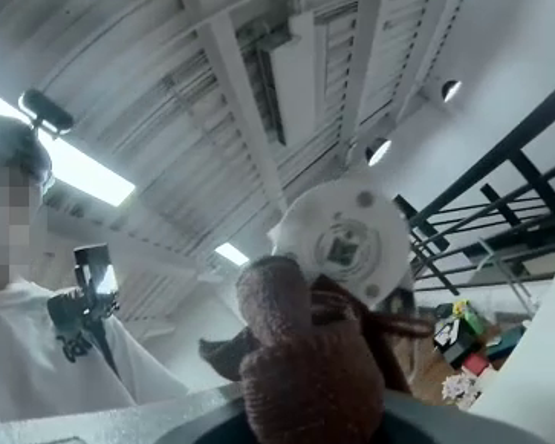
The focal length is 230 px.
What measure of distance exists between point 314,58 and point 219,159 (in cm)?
152.1

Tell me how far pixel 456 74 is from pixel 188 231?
250.73 inches

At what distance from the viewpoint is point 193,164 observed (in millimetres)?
2574

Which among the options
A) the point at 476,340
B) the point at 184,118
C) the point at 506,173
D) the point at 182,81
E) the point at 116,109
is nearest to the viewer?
the point at 476,340

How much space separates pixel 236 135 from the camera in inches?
106.86

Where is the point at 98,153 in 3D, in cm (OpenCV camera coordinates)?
(-144.2, -59.0, 167.0)

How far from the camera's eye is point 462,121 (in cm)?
448.5

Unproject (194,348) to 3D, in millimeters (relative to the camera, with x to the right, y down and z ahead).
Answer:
(-1869, 2681, 4495)

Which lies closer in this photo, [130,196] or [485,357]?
[485,357]

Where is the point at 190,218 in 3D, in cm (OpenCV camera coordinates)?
(-121.2, -7.2, 319.4)

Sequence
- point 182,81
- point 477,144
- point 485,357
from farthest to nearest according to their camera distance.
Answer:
1. point 477,144
2. point 182,81
3. point 485,357

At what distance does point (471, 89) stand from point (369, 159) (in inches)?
134.17

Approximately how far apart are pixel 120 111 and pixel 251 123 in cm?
118.0

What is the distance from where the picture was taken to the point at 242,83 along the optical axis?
1856mm

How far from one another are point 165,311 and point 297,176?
3891 millimetres

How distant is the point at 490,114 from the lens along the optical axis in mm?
3838

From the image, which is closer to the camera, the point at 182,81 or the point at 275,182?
the point at 182,81

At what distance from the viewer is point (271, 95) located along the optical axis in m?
2.341

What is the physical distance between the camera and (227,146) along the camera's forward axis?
8.990ft

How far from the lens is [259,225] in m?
5.031

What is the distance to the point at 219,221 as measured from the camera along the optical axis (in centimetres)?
382.1

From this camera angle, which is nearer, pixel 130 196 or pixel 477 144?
pixel 130 196

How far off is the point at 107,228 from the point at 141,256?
471mm
